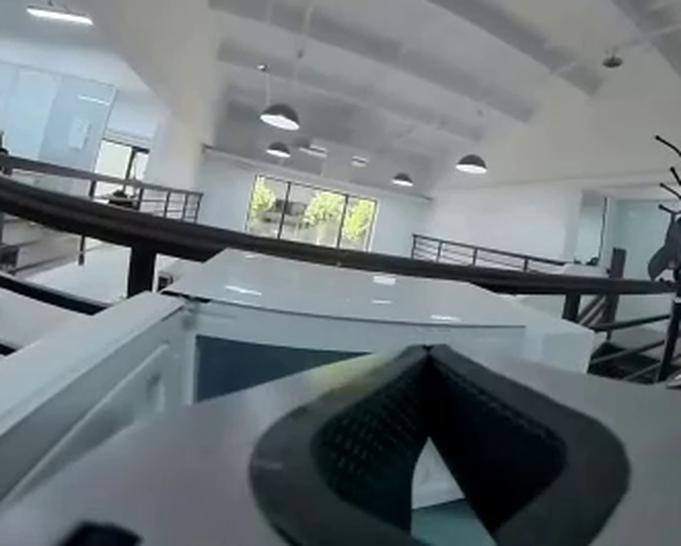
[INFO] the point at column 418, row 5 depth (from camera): 2.640 meters
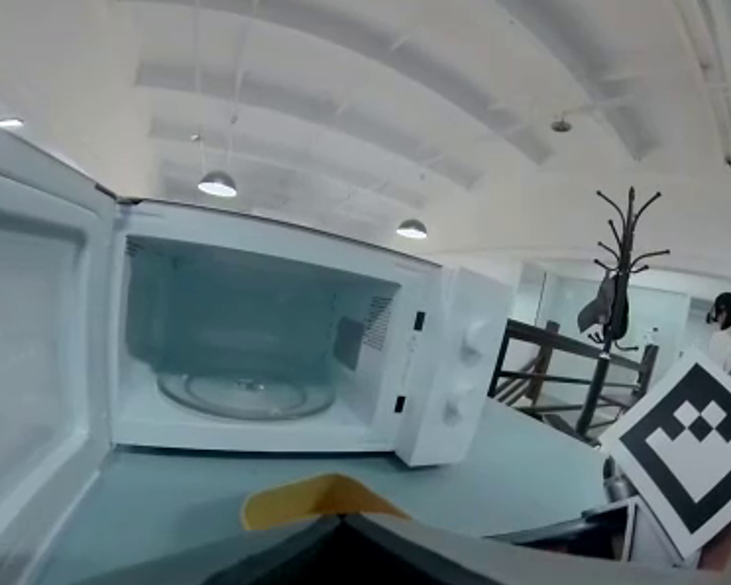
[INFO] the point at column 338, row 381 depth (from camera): 0.441 meters
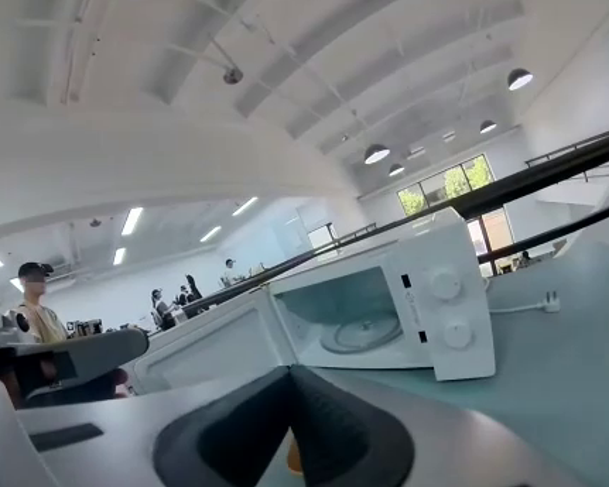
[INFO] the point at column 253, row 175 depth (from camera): 3.353 meters
